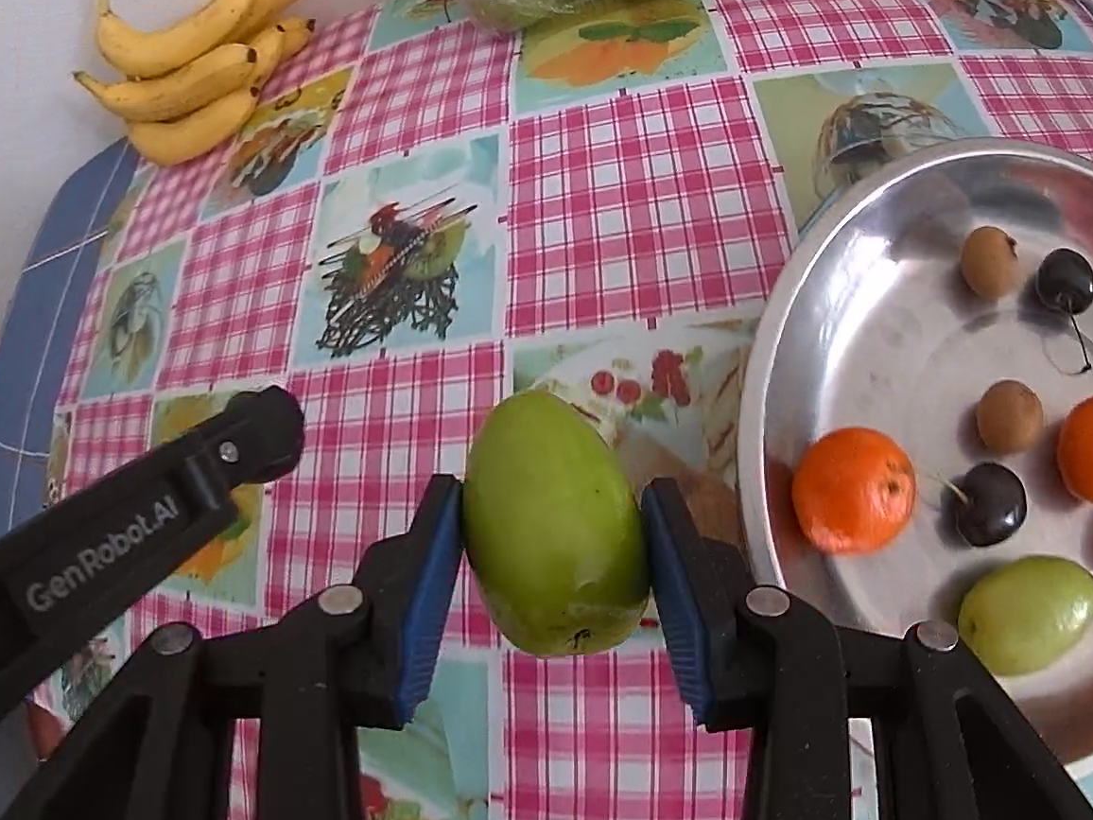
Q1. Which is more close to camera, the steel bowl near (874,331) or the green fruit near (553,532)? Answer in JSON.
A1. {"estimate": "green fruit"}

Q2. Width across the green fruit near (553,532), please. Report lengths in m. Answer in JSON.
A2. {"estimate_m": 0.035}

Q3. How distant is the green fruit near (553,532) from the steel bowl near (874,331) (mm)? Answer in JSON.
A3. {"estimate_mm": 156}

